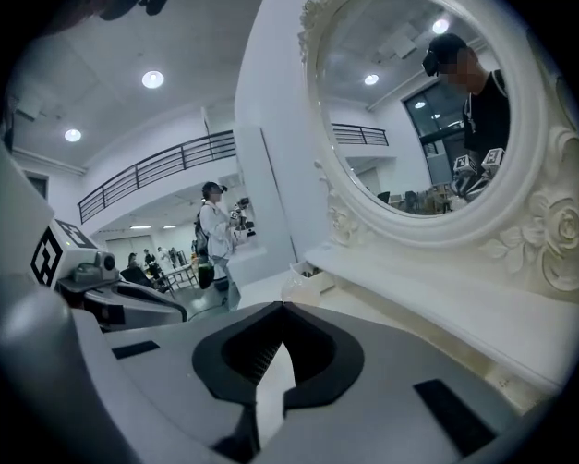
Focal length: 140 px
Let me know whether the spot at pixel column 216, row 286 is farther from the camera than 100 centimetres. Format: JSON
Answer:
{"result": true}
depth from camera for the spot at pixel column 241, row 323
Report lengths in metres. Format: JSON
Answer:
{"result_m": 0.070}
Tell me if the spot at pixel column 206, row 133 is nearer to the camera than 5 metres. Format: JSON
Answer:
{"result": true}
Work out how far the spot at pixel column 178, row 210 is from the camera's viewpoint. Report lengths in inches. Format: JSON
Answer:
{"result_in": 148.1}
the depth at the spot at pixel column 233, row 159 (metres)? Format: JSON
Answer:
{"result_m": 3.270}
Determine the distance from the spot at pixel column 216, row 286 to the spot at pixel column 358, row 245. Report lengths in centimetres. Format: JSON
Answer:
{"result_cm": 252.1}
